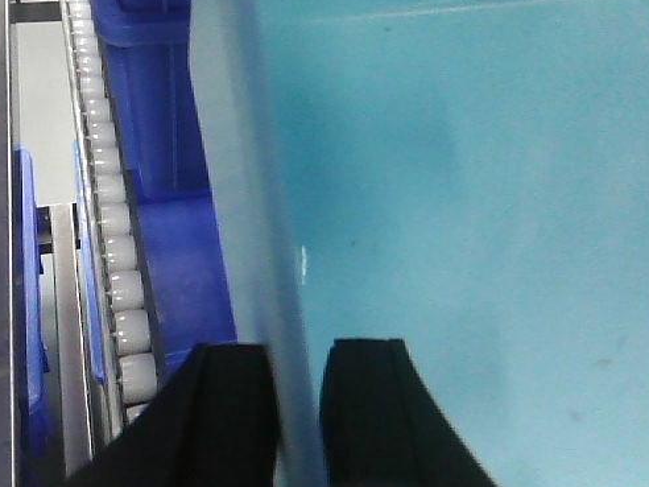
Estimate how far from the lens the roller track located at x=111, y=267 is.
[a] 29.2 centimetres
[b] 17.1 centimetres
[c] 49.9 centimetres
[c] 49.9 centimetres

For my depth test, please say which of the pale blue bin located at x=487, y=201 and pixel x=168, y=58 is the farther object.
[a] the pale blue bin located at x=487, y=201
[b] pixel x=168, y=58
[b] pixel x=168, y=58

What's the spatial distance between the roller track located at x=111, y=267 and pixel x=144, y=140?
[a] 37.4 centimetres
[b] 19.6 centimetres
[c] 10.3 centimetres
[c] 10.3 centimetres

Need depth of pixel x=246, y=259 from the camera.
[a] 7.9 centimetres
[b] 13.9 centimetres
[b] 13.9 centimetres

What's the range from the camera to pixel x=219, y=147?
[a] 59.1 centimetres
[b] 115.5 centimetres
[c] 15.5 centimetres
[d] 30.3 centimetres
[c] 15.5 centimetres

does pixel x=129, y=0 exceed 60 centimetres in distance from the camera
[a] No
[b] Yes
[a] No

